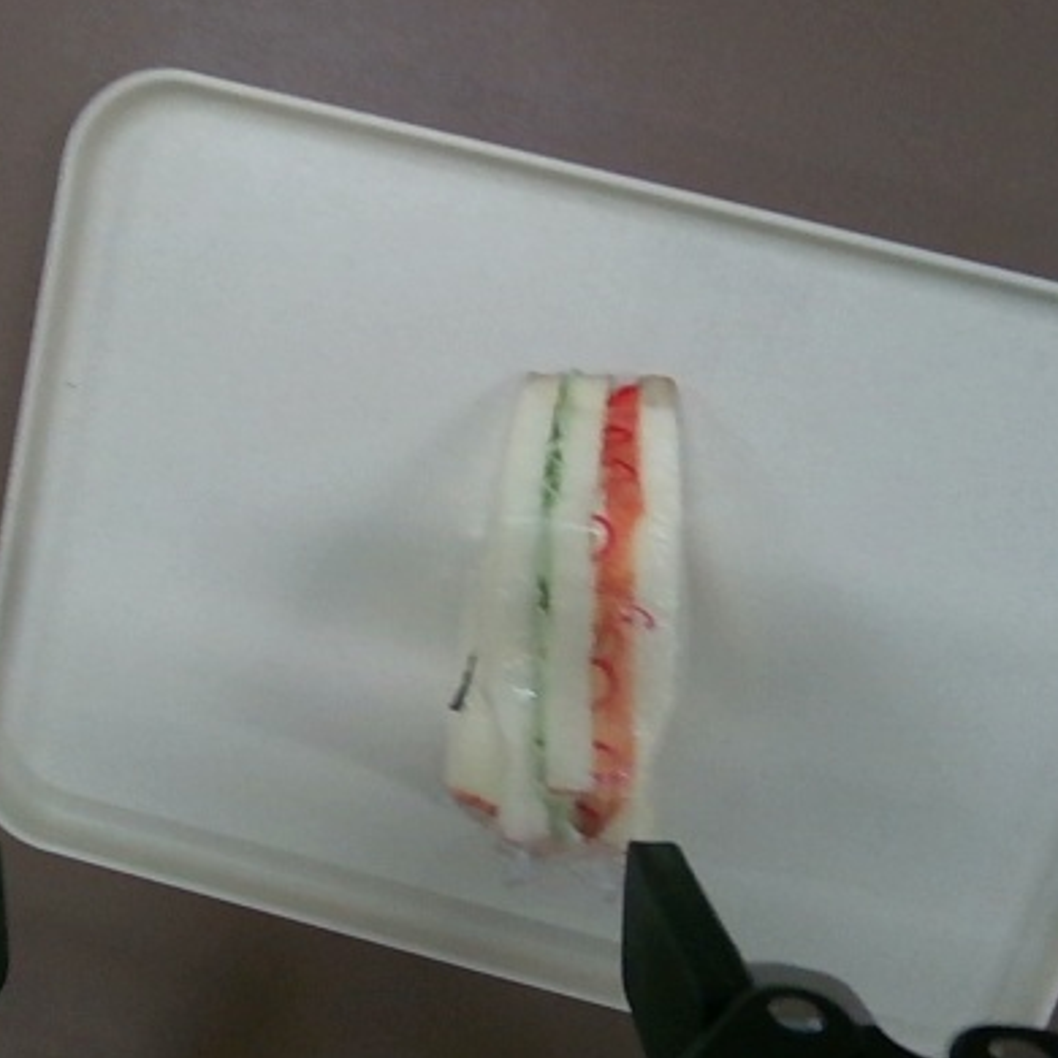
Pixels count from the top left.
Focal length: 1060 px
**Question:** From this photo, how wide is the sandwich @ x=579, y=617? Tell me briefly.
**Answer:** For the sandwich @ x=579, y=617, the width is 54 mm.

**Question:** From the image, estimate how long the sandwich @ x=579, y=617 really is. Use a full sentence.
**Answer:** From one end to the other, the sandwich @ x=579, y=617 is roughly 135 mm.

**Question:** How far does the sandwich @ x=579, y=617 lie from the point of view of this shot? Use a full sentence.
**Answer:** The distance between the camera and the sandwich @ x=579, y=617 comes out to 276 mm.

